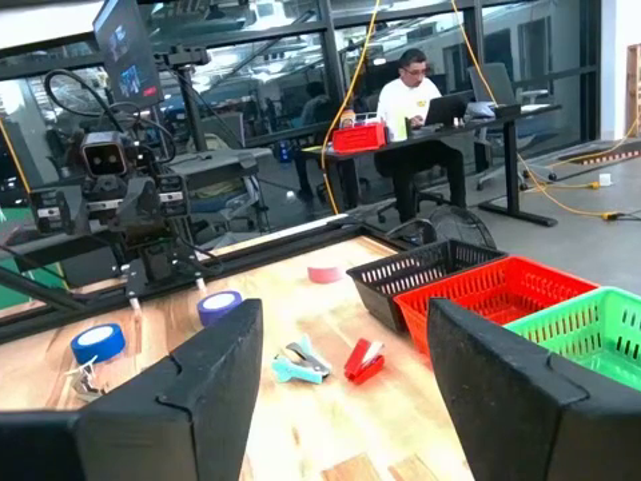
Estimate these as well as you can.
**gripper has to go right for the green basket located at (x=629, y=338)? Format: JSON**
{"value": true}

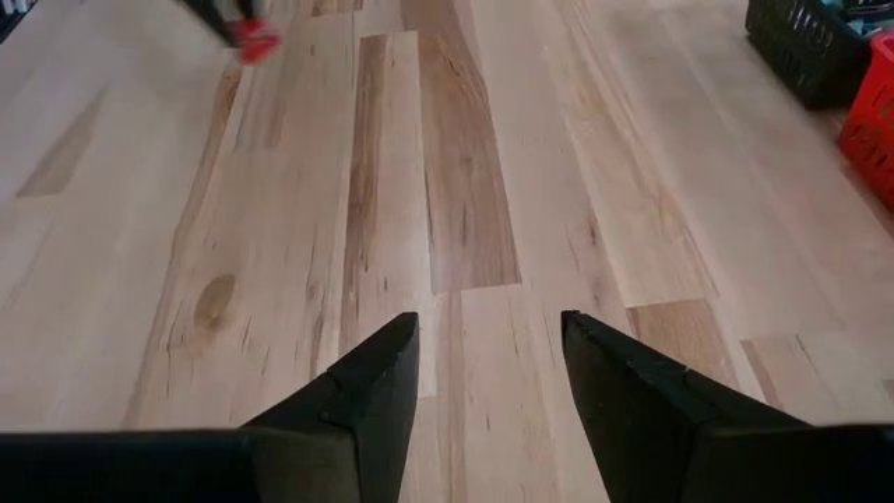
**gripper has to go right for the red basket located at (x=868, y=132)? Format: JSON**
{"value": true}

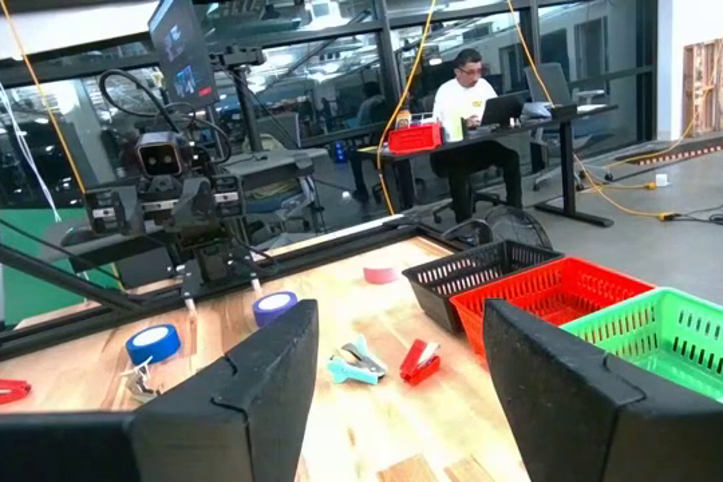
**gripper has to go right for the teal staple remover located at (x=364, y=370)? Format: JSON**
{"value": false}

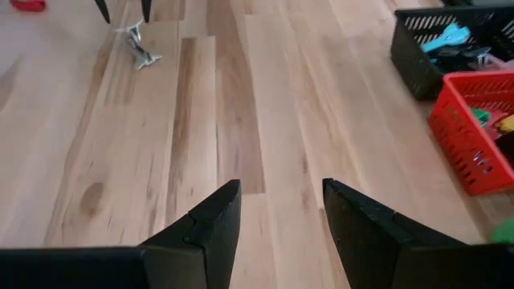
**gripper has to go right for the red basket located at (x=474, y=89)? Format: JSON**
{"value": true}

